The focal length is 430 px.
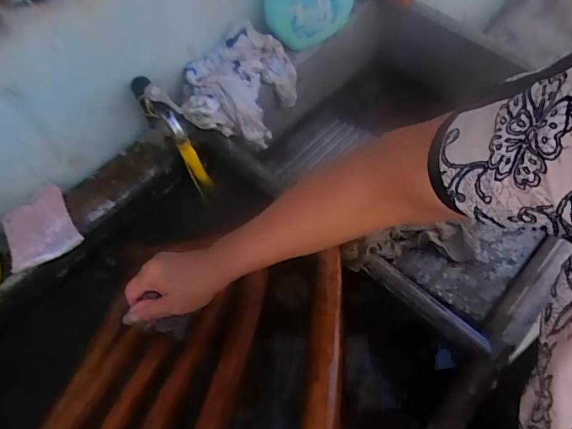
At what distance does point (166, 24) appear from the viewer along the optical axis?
713 millimetres

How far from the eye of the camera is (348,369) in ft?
2.021

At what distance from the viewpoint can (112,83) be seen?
0.654 m

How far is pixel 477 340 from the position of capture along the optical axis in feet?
1.703

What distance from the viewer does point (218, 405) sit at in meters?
0.375

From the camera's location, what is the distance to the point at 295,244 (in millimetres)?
424

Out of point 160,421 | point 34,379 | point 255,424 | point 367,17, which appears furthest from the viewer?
point 367,17

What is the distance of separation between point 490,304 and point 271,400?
320 mm

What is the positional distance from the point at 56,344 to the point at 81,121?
12.92 inches

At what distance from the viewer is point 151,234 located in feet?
2.167

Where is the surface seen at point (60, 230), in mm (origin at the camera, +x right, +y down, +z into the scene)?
(-316, 22, 602)

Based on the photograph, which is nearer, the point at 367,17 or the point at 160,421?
the point at 160,421

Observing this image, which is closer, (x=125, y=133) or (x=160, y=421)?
(x=160, y=421)

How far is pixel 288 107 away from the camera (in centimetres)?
80.4

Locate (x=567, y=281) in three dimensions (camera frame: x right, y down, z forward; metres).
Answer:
(0.163, 0.039, 0.250)

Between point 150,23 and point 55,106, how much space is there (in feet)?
0.704

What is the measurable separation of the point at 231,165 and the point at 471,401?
0.454m

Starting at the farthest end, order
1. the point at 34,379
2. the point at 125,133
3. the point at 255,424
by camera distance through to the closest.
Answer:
the point at 125,133 > the point at 34,379 > the point at 255,424

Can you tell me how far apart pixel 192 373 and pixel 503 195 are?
32.9 centimetres

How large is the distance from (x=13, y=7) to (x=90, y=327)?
1.434 feet

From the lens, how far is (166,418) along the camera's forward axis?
15.34 inches

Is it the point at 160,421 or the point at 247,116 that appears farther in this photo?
the point at 247,116

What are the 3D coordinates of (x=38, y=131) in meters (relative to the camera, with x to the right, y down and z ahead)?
(-0.349, -0.117, 0.605)
